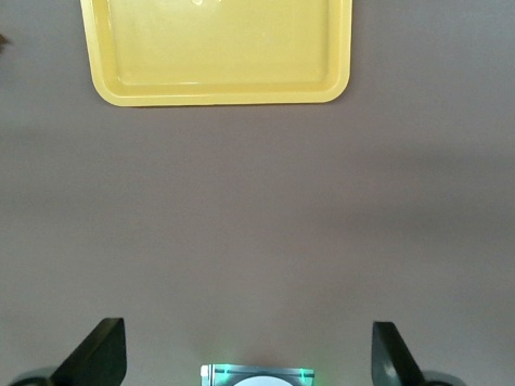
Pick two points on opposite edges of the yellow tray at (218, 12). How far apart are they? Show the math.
Physical size ≈ 33.4 cm
Edge pixels: (82, 10), (351, 10)
Size in the image = 351 - 82 = 269 px
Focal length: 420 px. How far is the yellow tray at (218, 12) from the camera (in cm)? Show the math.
Distance = focal length × physical size / size in the image = 420 × 33.4 / 269 = 52.1 cm
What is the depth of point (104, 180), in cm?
61.5
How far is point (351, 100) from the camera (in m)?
0.58
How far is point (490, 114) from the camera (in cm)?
59.1
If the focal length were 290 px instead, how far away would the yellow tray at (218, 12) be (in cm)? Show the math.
Distance = focal length × physical size / size in the image = 290 × 33.4 / 269 = 36.0 cm
